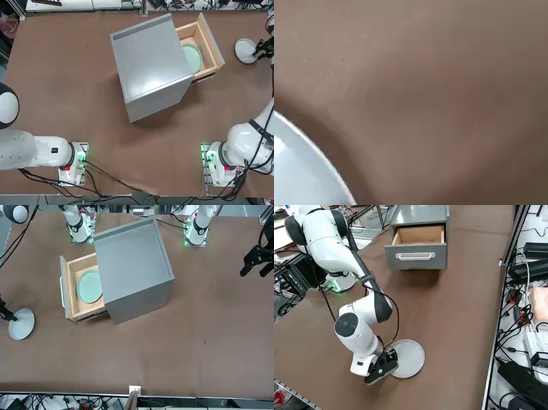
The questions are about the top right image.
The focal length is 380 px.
- viewer distance to the surface at (411,108) (centimetres): 16.9
- estimated depth of the surface at (369,124) (centimetres): 17.0
- the surface at (363,194) depth (from camera) (centimetres): 17.1
- the surface at (366,51) camera depth (centimetres): 16.9
- viewer distance to the surface at (369,115) (centimetres): 17.0
